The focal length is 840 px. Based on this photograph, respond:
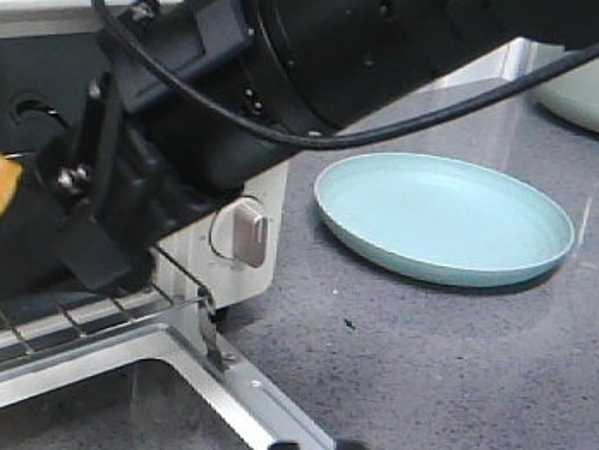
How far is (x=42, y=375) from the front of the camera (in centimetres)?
39.3

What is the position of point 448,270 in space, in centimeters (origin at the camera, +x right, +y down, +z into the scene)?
(9.9, 3.0, 55.9)

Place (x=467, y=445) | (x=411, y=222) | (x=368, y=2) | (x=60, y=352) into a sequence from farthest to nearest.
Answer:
(x=411, y=222), (x=467, y=445), (x=60, y=352), (x=368, y=2)

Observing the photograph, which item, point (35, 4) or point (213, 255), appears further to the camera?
point (213, 255)

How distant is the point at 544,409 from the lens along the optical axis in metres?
0.473

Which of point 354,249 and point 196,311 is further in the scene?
point 354,249

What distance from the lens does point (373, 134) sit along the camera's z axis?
26.7 centimetres

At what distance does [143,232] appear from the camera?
0.956 ft

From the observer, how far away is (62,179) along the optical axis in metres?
0.286

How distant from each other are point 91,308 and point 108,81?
16.7 centimetres

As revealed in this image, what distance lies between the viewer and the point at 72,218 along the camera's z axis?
290 millimetres

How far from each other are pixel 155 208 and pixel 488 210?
0.452 meters

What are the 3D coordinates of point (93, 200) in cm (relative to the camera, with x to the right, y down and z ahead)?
(-6.9, -0.8, 28.6)

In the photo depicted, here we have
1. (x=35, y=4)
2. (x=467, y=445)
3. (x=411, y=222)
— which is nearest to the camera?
(x=35, y=4)

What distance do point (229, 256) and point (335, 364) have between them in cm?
9.3

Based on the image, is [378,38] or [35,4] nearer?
[378,38]

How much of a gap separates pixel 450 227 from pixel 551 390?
0.641 feet

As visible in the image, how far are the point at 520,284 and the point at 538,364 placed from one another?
0.098 metres

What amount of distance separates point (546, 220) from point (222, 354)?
1.144 feet

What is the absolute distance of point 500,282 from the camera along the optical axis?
56.6cm

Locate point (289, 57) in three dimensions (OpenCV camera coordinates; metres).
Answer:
(-0.003, -0.051, 0.260)

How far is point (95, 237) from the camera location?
0.949 ft

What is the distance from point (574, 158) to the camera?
82.7 cm
